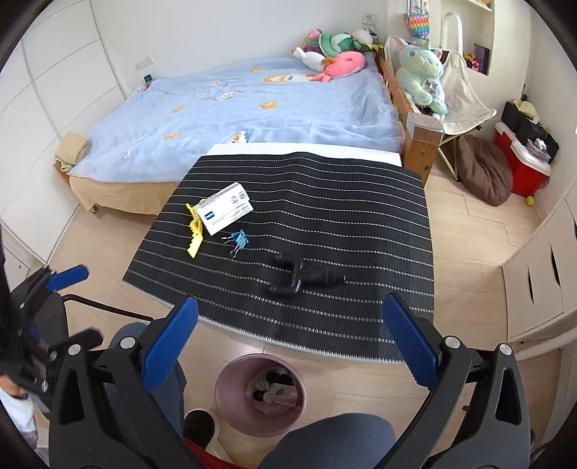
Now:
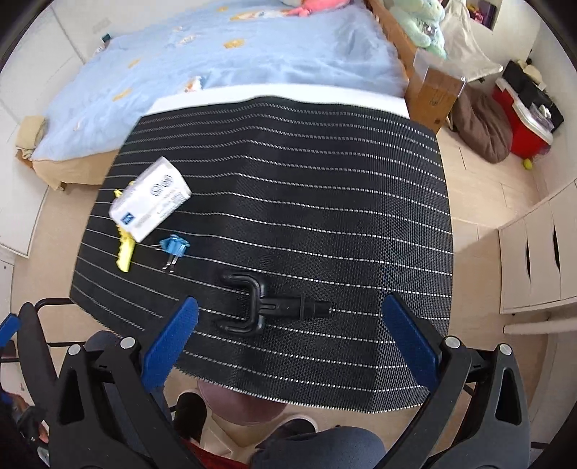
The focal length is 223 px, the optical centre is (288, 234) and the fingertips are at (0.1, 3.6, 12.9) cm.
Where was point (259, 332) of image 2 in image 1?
[297, 294]
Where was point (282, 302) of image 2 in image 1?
[313, 271]
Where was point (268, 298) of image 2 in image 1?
[304, 269]
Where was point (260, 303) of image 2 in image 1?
[299, 272]
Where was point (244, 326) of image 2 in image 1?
[287, 287]
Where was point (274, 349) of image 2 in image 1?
[306, 307]
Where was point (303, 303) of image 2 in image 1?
[327, 272]
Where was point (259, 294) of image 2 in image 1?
[299, 266]
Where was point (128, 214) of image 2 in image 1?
[210, 212]
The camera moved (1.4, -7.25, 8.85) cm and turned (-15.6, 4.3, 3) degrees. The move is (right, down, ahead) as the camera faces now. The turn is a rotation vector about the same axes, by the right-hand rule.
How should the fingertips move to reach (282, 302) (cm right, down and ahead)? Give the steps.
Same point in image 1: (313, 271)
Lens distortion: small
Without the rotation = (313, 271) rotated by (15.6, -4.3, -3) degrees = (296, 209)
Shift in y = 209 - 302 = -93 px
Pixels from centre = 209 - 234 = -25 px
Depth = (focal length * move down - pixels from centre * move ahead) / shift = (223 * (-7.25) - (-25) * 8.85) / (-93) = (-1616.75 - (-221.25)) / (-93) = -1395.5 / (-93) = 15.0 cm
Right of the camera ~ -0.4 cm
Down from the camera ~ 4.8 cm
From the fingertips = (right, down, depth) - fingertips = (-0.4, 4.8, 15.0) - (0.1, 3.6, 12.9) = (-0.5, 1.2, 2.1) cm
Between the fingers? no
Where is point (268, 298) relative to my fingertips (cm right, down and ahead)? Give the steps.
Same point in image 1: (304, 269)
Lens distortion: small
Without the rotation = (304, 269) rotated by (15.6, -4.3, -3) degrees = (287, 207)
Shift in y = 207 - 298 = -91 px
Pixels from centre = 207 - 234 = -27 px
Depth = (focal length * move down - pixels from centre * move ahead) / shift = (223 * (-7.25) - (-27) * 8.85) / (-91) = (-1616.75 - (-238.95)) / (-91) = -1377.8 / (-91) = 15.1 cm
Right of the camera ~ -1.4 cm
Down from the camera ~ 4.6 cm
From the fingertips = (right, down, depth) - fingertips = (-1.4, 4.6, 15.1) - (0.1, 3.6, 12.9) = (-1.5, 1.0, 2.2) cm
Between the fingers? no
